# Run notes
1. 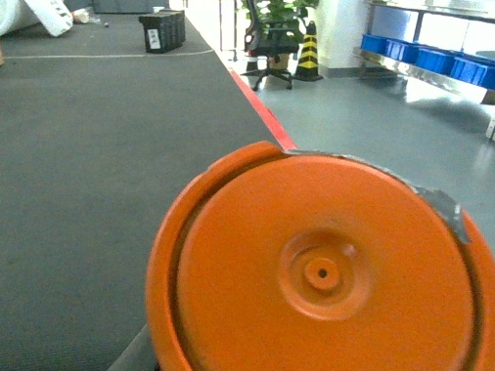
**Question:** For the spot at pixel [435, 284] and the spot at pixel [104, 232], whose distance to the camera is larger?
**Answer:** the spot at pixel [104, 232]

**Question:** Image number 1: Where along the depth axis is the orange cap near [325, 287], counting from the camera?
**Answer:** 0.068 meters

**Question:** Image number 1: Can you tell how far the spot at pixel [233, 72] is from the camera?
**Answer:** 1.243 meters

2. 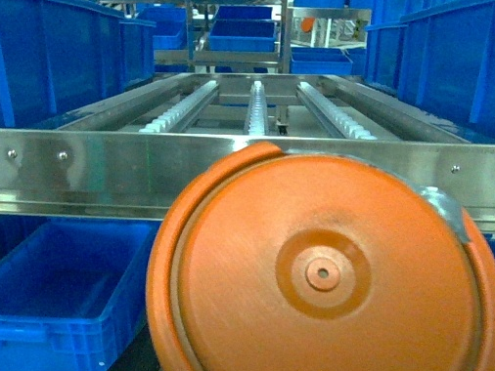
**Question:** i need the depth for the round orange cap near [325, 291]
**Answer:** 0.068 meters

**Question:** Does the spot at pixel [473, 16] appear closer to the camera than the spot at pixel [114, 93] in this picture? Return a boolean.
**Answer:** true

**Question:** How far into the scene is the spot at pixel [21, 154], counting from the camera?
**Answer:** 0.401 meters

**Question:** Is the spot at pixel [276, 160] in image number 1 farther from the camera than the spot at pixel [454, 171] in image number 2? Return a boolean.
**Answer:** false

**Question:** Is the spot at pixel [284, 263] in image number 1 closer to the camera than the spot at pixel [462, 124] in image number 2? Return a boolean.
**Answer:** true

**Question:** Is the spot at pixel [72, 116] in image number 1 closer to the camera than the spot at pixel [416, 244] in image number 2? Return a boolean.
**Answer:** false

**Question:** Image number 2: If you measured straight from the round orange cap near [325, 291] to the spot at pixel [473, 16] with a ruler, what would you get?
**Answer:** 0.577 meters

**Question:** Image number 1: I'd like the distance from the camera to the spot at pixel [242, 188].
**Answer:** 0.069 meters

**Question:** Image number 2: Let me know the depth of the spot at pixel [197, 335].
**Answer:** 0.064 meters

